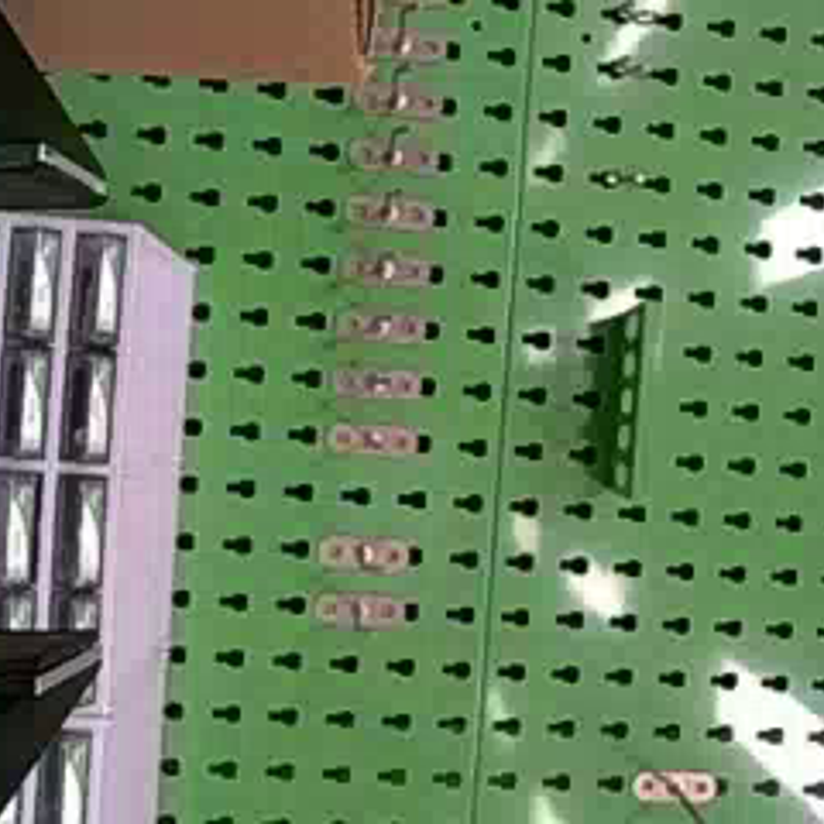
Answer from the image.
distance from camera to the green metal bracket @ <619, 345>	77.9 cm.
